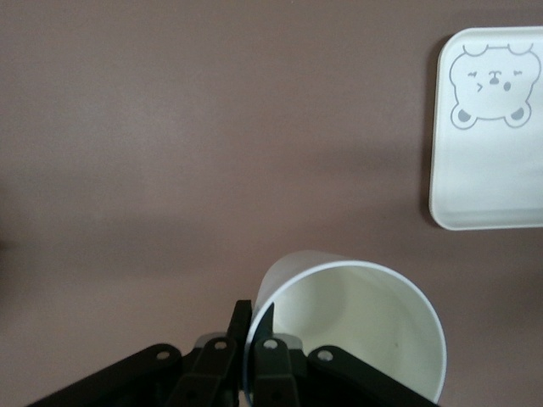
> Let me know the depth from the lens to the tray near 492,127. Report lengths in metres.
Approximately 0.375 metres
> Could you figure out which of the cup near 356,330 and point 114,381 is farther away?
The cup near 356,330
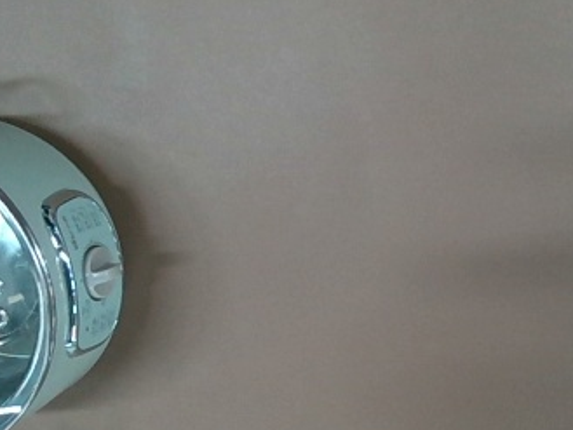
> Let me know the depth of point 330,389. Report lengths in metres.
Approximately 0.592 metres
